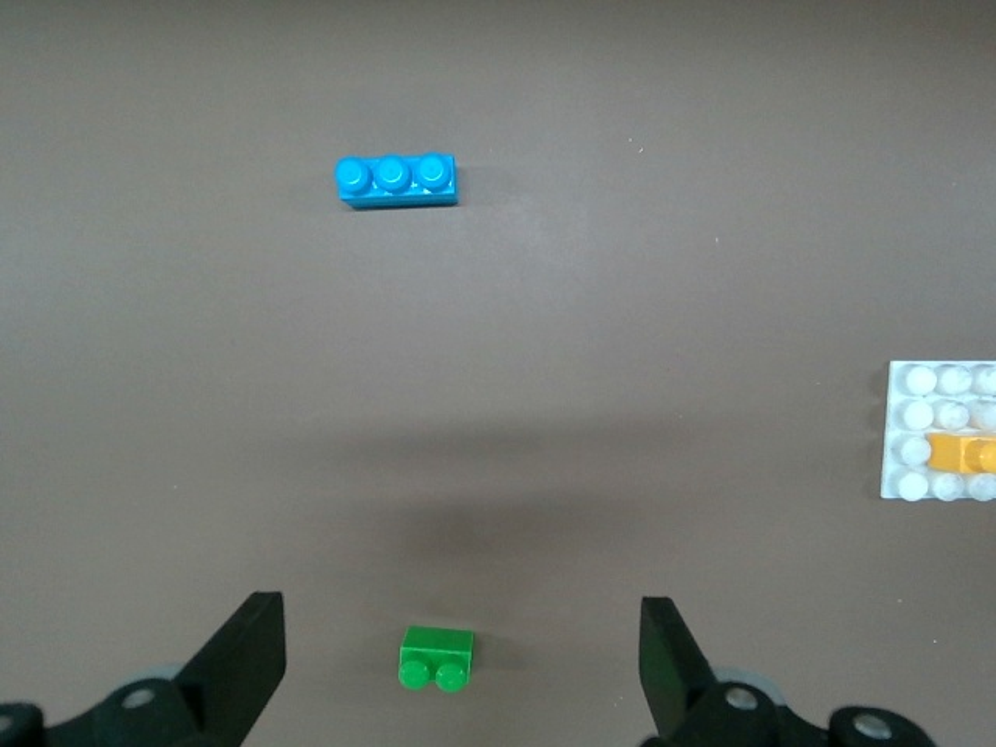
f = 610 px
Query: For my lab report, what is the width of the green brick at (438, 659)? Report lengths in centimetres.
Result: 6.5
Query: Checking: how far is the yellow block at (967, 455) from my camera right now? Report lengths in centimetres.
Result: 52.2
